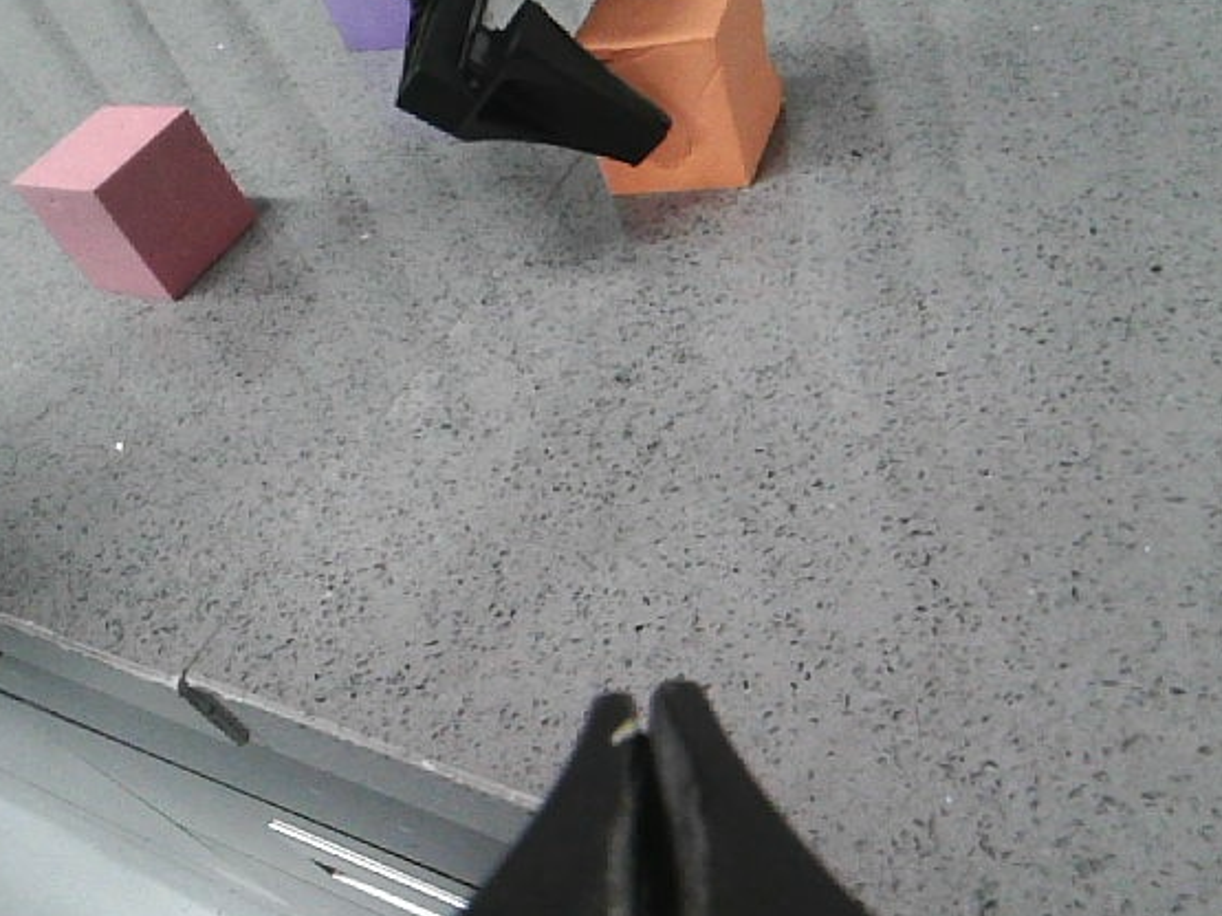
In the camera image, which way does the gripper travel when it goes straight from the purple cube near (x=368, y=9) over to the pink cube near (x=133, y=190): right or left?
Left
After spinning the image half a turn, is the pink cube near (x=133, y=190) on the left-hand side?
No
